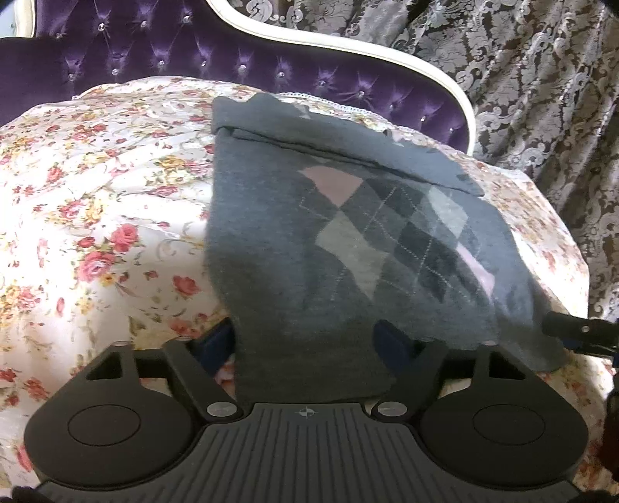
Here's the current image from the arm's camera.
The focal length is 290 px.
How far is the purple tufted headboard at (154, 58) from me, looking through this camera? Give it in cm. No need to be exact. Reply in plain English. I'd estimate 43 centimeters.
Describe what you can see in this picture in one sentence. A grey argyle-patterned sweater lies on a flowered bed cover in front of a purple tufted headboard, with a patterned curtain behind and black gripper parts in the foreground.
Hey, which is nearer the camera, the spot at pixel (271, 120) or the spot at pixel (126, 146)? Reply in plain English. The spot at pixel (126, 146) is nearer the lens.
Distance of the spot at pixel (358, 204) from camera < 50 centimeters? Yes.
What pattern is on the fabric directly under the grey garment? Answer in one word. Floral
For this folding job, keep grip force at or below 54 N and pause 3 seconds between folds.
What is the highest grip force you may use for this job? 54 N
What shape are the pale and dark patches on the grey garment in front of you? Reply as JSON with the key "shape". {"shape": "diamond"}
